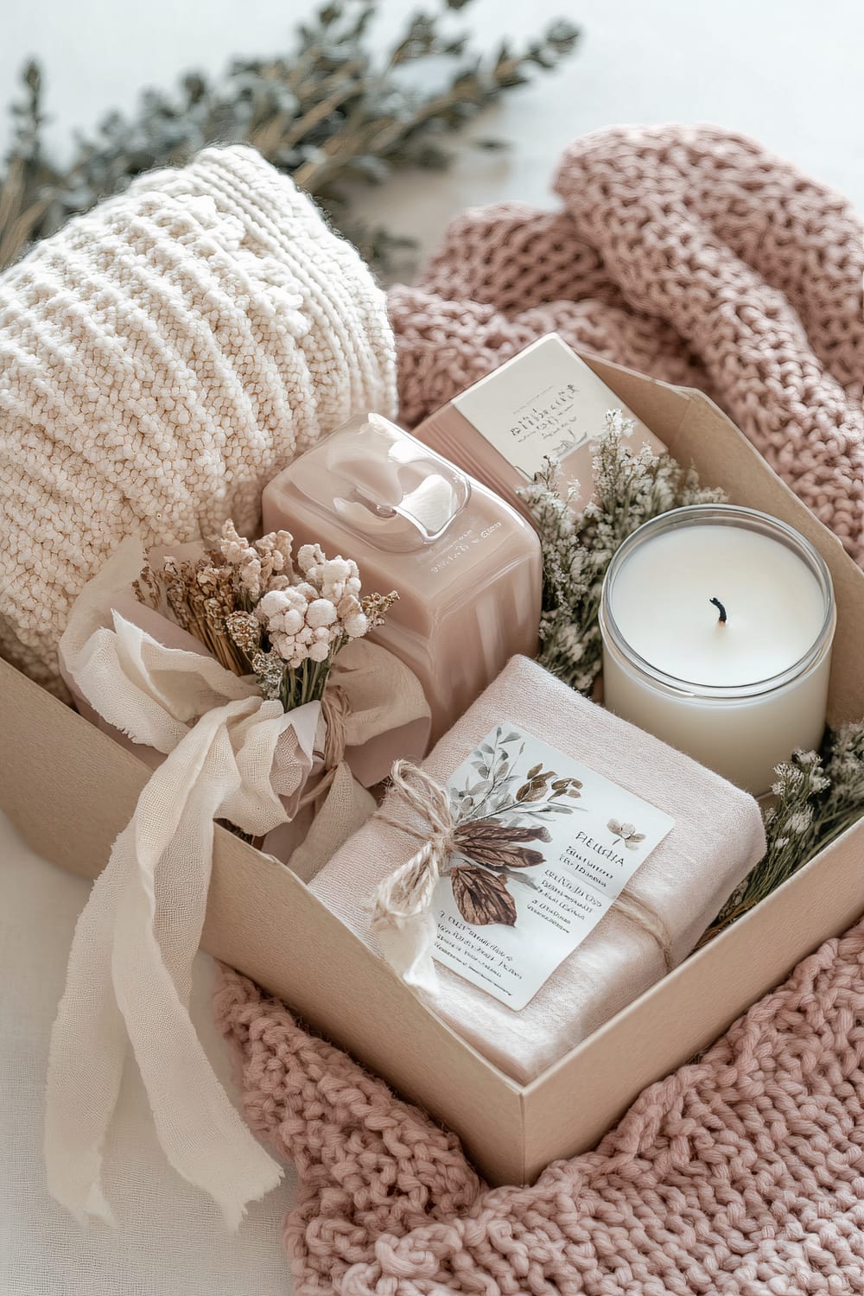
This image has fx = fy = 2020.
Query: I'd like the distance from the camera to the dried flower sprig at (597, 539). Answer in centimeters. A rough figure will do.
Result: The range from the camera to the dried flower sprig at (597, 539) is 73 centimeters.
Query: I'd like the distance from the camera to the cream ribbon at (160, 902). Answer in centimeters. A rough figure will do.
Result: The range from the camera to the cream ribbon at (160, 902) is 66 centimeters.
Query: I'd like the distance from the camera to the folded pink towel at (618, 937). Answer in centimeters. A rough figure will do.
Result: The range from the camera to the folded pink towel at (618, 937) is 64 centimeters.
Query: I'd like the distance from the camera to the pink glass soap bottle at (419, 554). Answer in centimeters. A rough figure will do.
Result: The range from the camera to the pink glass soap bottle at (419, 554) is 69 centimeters.
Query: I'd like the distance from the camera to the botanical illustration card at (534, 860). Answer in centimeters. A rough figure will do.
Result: The range from the camera to the botanical illustration card at (534, 860) is 65 centimeters.
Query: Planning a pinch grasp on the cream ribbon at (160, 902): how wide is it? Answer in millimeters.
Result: Width-wise, the cream ribbon at (160, 902) comes in at 36 millimeters.
